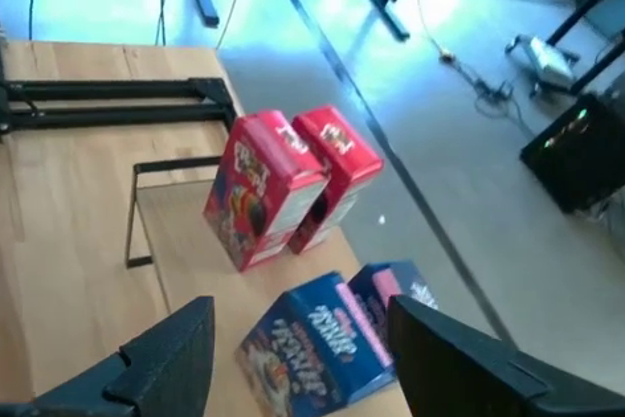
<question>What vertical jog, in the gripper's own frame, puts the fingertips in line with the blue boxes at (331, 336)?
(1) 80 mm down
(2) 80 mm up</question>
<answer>1</answer>
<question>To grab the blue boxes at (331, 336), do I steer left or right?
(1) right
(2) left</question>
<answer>1</answer>
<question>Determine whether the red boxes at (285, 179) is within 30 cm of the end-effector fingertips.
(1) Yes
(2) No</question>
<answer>1</answer>
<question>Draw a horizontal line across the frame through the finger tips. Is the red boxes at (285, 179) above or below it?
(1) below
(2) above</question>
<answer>2</answer>
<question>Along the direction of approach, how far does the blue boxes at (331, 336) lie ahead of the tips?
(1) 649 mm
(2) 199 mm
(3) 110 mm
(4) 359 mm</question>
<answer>3</answer>
